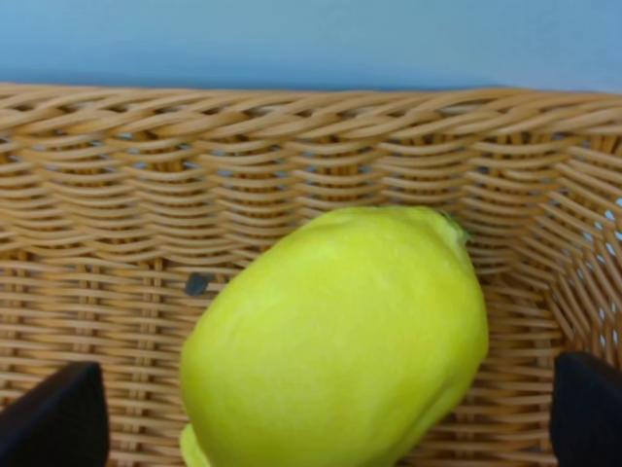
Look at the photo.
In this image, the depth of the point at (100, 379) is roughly 4.6in.
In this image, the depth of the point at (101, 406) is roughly 4.6in.
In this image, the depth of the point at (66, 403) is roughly 4.0in.
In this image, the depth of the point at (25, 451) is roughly 3.5in.
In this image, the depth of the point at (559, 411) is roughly 4.6in.
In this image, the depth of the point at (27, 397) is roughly 3.9in.
